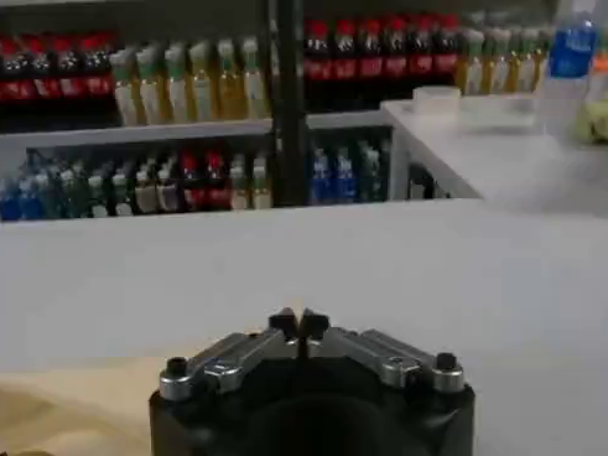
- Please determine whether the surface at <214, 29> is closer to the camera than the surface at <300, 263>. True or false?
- false
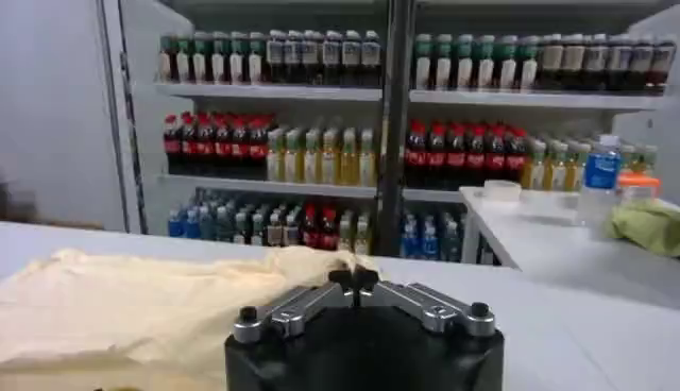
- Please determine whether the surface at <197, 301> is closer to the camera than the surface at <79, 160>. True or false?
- true
